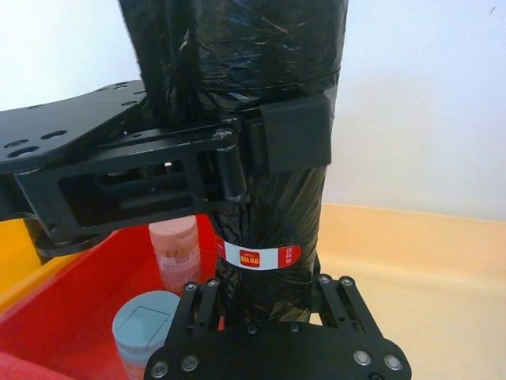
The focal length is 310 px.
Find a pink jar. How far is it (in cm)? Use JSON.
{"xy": [175, 237], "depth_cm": 31.4}
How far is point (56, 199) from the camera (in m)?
0.067
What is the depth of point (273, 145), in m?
0.085
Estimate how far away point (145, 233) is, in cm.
38.7
